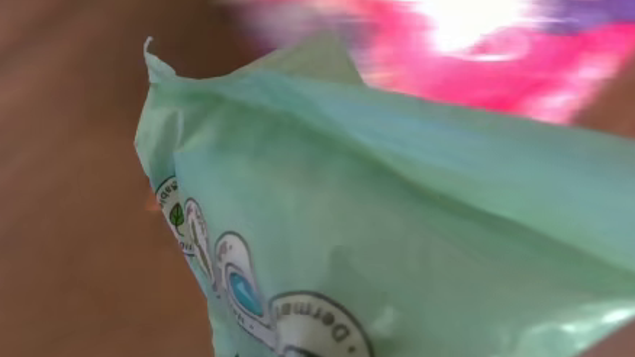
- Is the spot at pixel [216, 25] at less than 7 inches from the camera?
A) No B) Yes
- A)
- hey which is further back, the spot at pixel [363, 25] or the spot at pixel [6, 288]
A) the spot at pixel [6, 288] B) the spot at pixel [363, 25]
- A)
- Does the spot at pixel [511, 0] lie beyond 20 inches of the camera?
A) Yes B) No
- B)
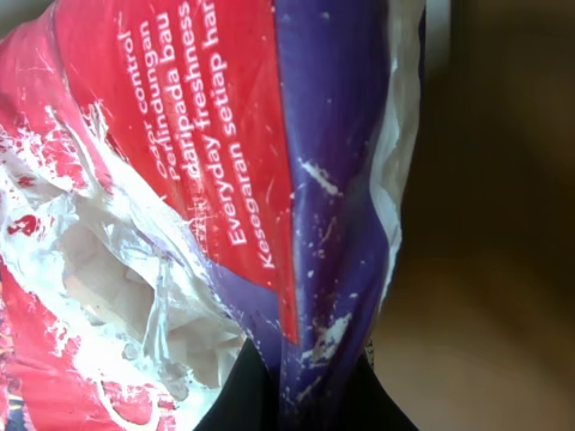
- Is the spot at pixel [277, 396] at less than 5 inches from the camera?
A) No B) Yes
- B)
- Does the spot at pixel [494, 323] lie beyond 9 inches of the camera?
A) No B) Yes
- A)
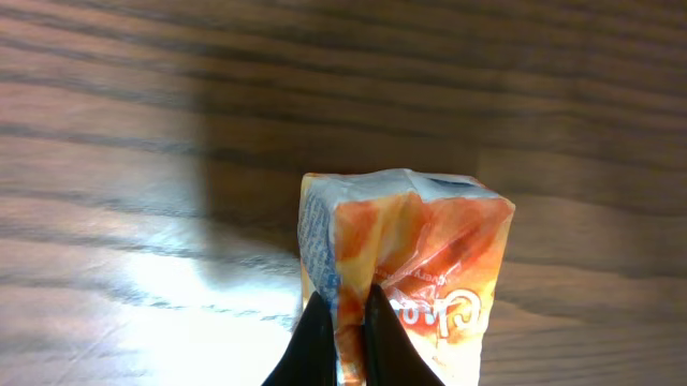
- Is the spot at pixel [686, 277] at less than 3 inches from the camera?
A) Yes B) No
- B)
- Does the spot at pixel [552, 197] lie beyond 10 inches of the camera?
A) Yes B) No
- B)
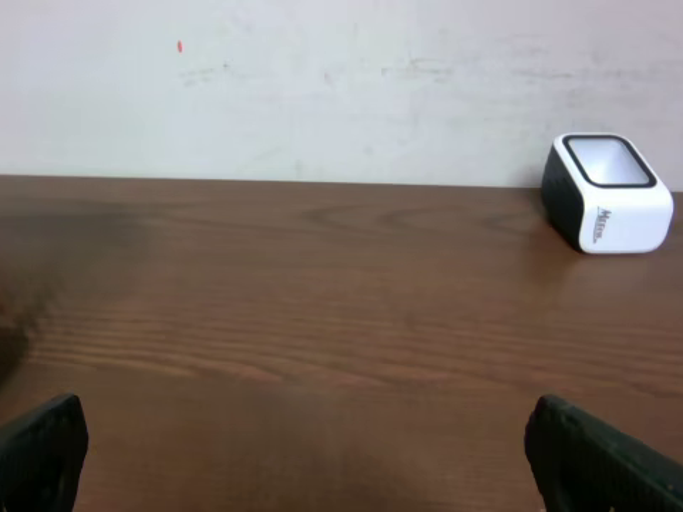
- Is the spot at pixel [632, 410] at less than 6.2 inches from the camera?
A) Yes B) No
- B)
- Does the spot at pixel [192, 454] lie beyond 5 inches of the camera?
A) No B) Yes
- B)
